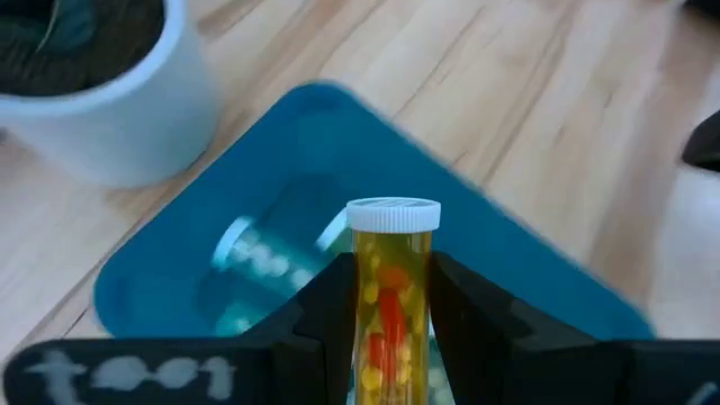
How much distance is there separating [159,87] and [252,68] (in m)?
0.088

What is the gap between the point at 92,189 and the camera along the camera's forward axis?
7.55 inches

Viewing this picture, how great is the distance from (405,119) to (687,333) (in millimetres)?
213

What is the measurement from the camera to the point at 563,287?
0.147 m

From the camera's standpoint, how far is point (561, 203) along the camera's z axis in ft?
0.762

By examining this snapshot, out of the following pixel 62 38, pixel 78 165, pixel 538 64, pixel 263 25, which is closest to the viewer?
pixel 62 38

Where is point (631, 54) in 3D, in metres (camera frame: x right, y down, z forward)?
(0.215, -0.122, 0.289)

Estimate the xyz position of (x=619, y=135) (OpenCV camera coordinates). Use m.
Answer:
(0.183, -0.051, 0.258)

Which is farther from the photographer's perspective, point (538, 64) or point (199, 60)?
point (538, 64)

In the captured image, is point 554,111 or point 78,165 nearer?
point 78,165

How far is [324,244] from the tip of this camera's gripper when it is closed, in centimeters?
9.5

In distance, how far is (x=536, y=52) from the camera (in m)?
0.273

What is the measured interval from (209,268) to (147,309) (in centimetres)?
4.0

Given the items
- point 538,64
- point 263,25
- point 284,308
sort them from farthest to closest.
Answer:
1. point 538,64
2. point 263,25
3. point 284,308

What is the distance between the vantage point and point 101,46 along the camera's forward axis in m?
0.143

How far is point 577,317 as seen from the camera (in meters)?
0.148

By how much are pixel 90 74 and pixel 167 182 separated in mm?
72

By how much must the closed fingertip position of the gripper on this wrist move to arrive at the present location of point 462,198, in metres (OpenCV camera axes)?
(0.031, -0.022, 0.042)

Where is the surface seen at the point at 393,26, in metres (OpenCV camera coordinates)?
(0.022, -0.129, 0.260)

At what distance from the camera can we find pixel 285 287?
0.618 ft

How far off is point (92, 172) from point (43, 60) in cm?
5.8

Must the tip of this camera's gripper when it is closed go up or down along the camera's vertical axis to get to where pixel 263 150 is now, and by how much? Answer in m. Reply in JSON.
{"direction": "up", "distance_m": 0.045}

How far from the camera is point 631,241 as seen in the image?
0.230 metres

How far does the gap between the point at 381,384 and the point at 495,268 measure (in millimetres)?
86

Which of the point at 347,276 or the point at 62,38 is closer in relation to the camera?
the point at 347,276

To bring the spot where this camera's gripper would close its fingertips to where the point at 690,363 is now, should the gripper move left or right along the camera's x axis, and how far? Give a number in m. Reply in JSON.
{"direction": "right", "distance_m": 0.022}

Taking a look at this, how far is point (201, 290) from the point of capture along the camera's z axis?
18.2cm
